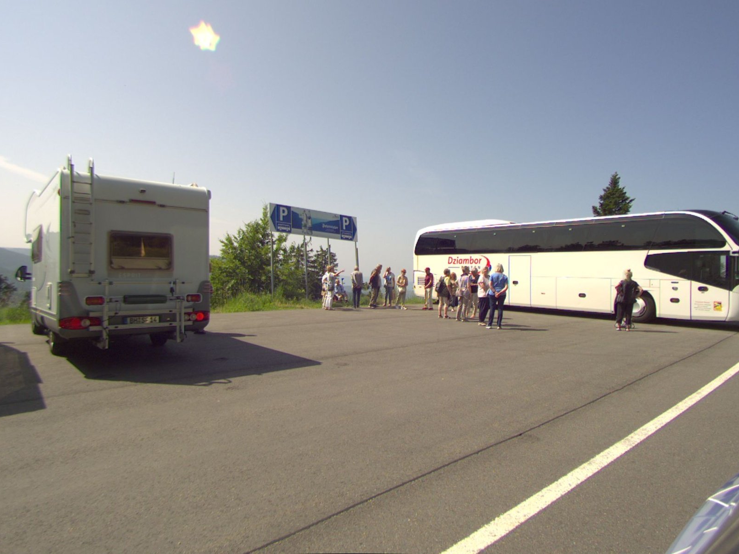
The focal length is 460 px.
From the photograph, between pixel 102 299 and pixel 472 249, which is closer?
pixel 102 299

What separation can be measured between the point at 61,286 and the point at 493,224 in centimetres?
1586

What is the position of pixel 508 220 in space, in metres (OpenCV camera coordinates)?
(5.71, -2.22, 19.00)

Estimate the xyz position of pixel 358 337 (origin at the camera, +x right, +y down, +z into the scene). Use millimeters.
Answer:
(-265, 1314, 10284)

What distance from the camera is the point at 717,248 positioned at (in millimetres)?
13077

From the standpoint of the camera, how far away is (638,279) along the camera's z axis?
12613mm

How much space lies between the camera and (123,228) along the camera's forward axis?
6.93m

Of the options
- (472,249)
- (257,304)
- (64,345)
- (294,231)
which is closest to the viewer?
(64,345)

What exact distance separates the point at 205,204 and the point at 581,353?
23.8 feet

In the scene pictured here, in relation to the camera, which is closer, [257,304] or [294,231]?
[257,304]

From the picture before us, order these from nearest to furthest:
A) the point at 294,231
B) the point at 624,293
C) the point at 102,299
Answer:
the point at 102,299, the point at 624,293, the point at 294,231

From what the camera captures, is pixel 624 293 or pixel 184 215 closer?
pixel 184 215

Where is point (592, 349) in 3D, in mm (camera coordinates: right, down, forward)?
(4352, 1369, 9147)

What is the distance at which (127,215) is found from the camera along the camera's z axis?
6.98m

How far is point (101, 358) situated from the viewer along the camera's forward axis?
296 inches

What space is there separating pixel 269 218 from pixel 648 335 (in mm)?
14686

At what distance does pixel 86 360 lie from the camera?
738 cm

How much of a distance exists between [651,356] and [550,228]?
911cm

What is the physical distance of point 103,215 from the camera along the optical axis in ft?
22.1

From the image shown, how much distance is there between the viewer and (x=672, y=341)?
10.4m

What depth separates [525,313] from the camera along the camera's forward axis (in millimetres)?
16598

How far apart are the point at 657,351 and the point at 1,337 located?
13413mm

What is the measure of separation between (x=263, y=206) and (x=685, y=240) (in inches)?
696
